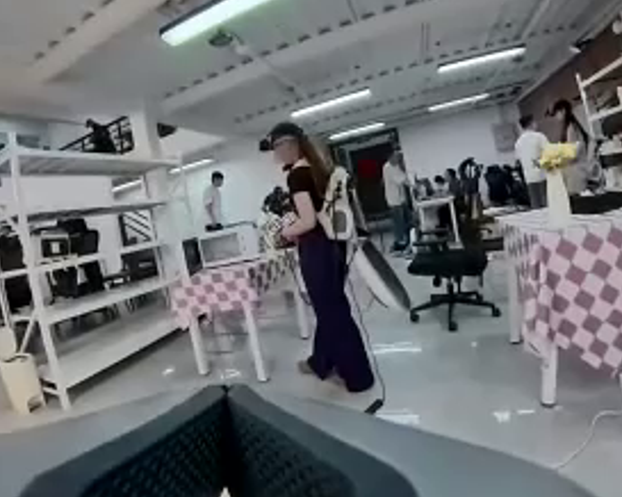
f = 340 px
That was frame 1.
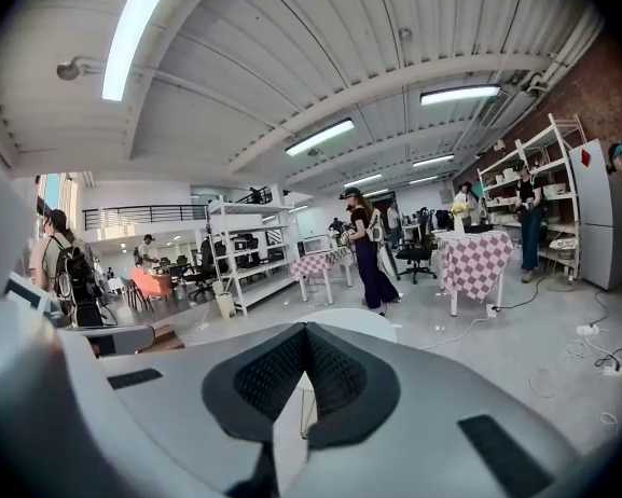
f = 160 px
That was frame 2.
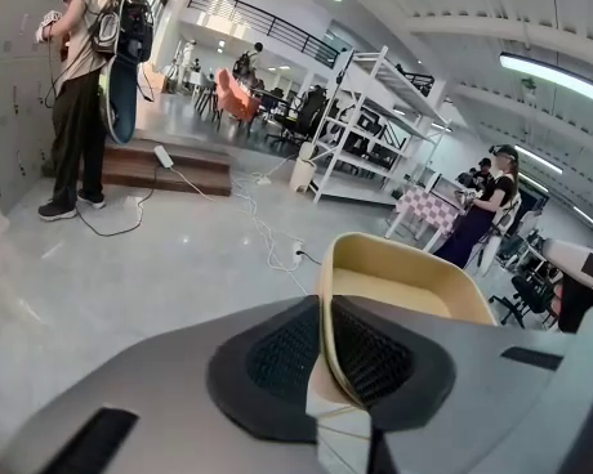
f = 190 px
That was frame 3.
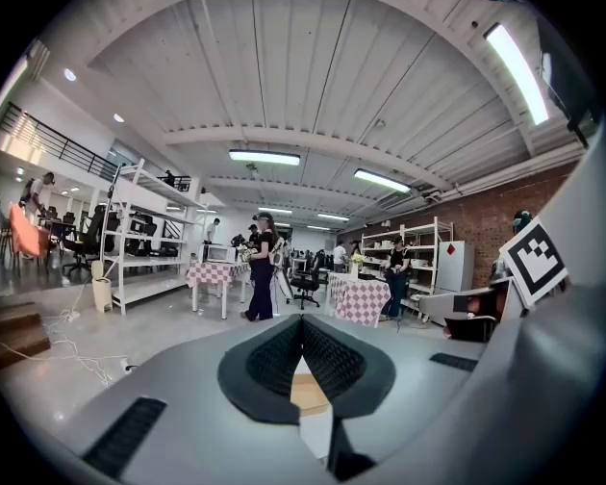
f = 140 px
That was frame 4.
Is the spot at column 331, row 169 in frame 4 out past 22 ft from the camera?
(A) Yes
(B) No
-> B
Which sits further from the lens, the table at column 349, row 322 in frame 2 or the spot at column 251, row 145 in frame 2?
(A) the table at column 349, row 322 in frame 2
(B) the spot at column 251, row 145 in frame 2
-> B
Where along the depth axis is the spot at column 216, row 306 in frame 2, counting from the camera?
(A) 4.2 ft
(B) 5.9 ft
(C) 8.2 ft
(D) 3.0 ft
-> C
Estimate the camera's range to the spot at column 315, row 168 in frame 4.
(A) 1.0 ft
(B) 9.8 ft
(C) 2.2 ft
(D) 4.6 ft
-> B
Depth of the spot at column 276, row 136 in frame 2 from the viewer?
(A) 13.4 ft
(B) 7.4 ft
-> B
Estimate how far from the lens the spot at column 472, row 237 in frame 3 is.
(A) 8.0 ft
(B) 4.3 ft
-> B
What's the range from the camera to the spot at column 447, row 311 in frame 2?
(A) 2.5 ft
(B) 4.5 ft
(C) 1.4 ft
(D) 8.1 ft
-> B
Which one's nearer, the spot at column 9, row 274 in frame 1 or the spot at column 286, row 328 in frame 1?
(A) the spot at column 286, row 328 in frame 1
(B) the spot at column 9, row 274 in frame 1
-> B
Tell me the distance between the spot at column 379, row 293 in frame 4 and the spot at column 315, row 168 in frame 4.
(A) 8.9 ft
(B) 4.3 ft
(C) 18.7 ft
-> A
